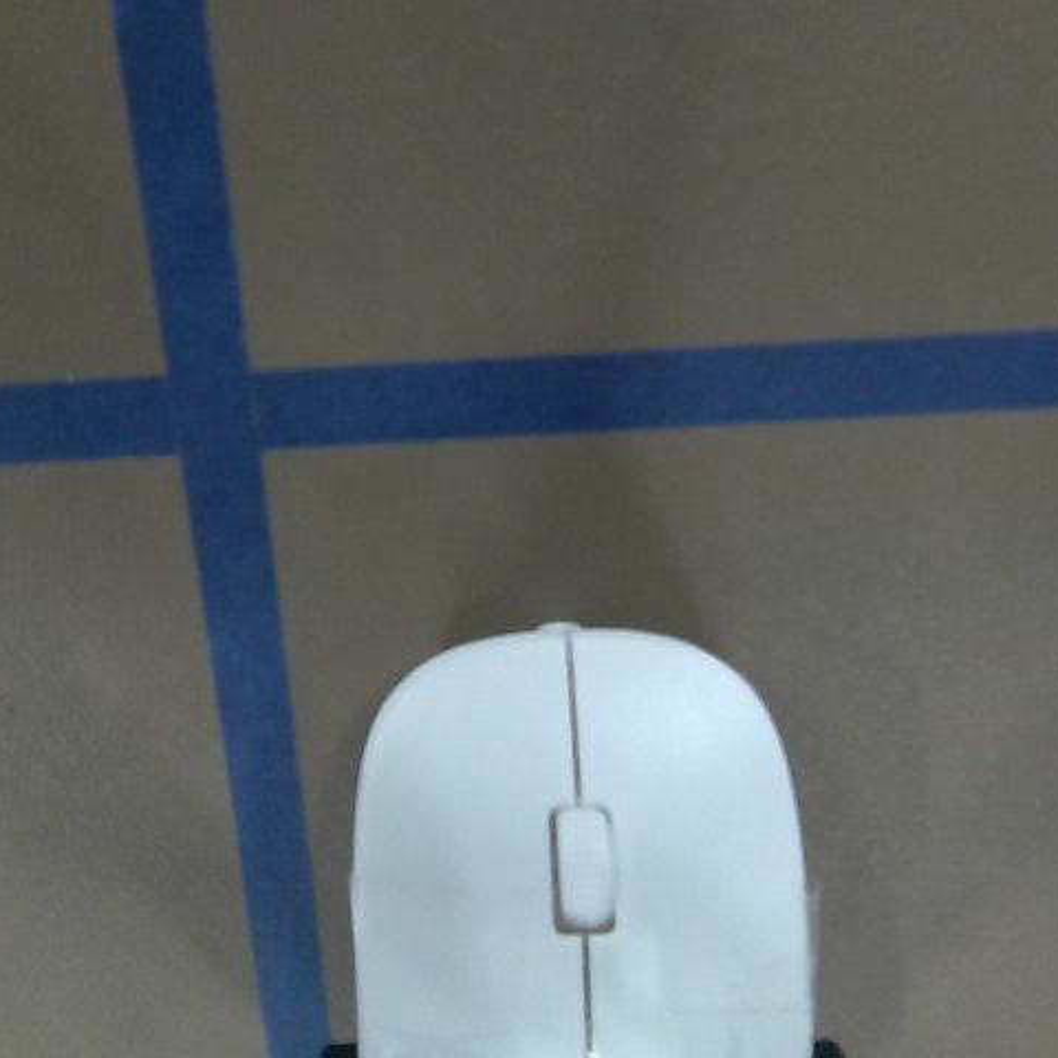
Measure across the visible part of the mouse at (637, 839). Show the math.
Actual span ≈ 5.2 cm
Edge pixels: (353, 839), (799, 839)
Span in the image = 799 - 353 = 446 px
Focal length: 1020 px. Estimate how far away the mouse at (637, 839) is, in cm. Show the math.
Depth = focal length × actual span / span in the image = 1020 × 5.2 / 446 = 11.9 cm
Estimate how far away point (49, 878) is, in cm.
15.1
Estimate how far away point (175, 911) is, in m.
0.154
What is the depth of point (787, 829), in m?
0.119
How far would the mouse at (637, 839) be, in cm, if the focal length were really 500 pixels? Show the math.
Depth = focal length × actual span / span in the image = 500 × 5.2 / 446 = 5.8 cm
